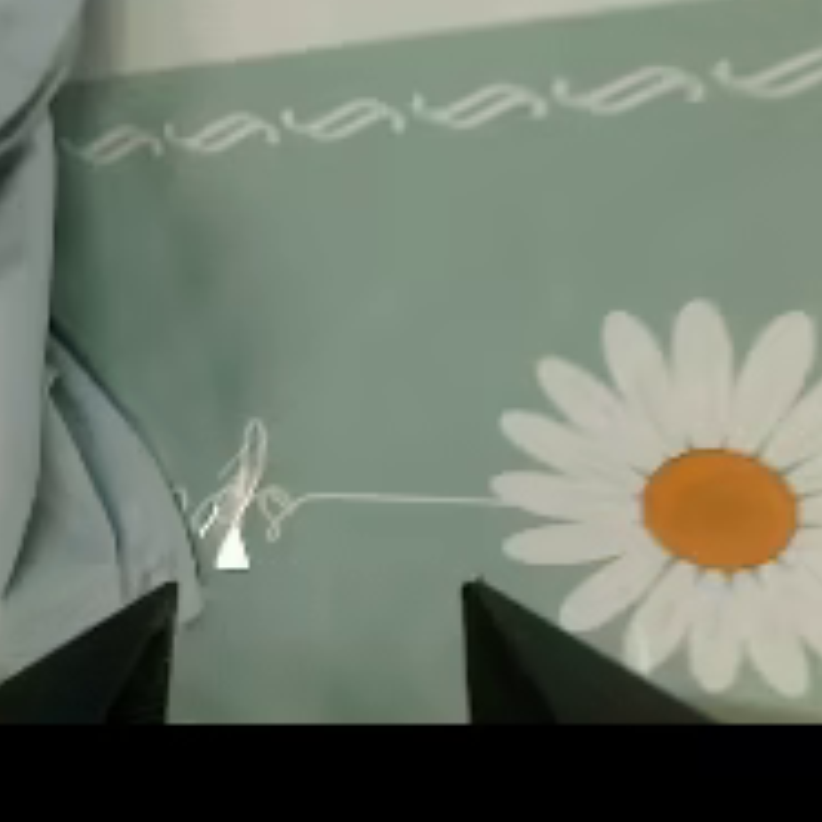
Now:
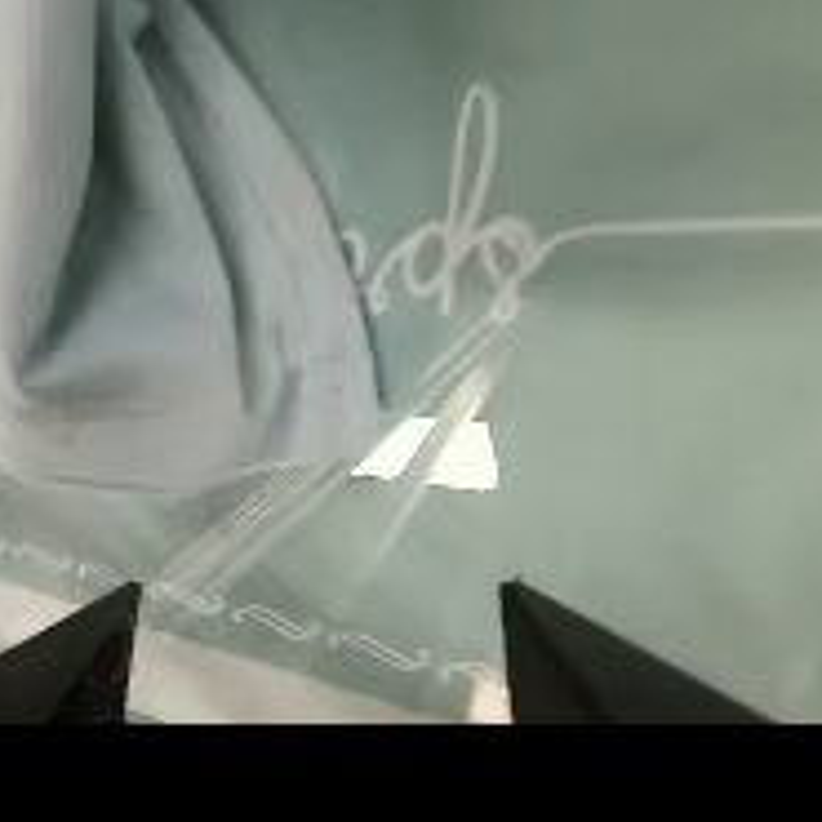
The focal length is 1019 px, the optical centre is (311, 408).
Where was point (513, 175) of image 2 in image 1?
[275, 465]
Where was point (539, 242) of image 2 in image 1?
[293, 499]
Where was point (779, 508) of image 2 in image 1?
[430, 635]
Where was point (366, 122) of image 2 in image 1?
[189, 432]
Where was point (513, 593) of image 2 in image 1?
on the gripper
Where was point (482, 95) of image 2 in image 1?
[257, 424]
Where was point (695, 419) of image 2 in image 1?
[382, 591]
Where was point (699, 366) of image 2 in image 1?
[381, 563]
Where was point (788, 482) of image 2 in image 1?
[432, 621]
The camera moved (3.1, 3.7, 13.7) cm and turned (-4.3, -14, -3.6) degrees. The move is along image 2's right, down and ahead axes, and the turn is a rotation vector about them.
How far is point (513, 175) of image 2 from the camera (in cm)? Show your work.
In image 1: (275, 465)
Lens distortion: small
Without the rotation = (275, 465) rotated by (4.3, 14, 3.6) degrees = (526, 394)
Parallax in y = 394 - 175 = 219 px
Pixels from centre = 394 - 408 = -14 px
Depth = (focal length * move down - pixels from centre * move ahead) / parallax = (1019 * 3.7 - (-14) * 13.7) / 219 = (3770.3 - (-191.8)) / 219 = 3962.1 / 219 = 18.1 cm
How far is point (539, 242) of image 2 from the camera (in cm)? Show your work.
In image 1: (293, 499)
Lens distortion: small
Without the rotation = (293, 499) rotated by (4.3, 14, 3.6) degrees = (542, 430)
Parallax in y = 430 - 242 = 188 px
Pixels from centre = 430 - 408 = 22 px
Depth = (focal length * move down - pixels from centre * move ahead) / parallax = (1019 * 3.7 - 22 * 13.7) / 188 = (3770.3 - 301.4) / 188 = 3468.9 / 188 = 18.5 cm
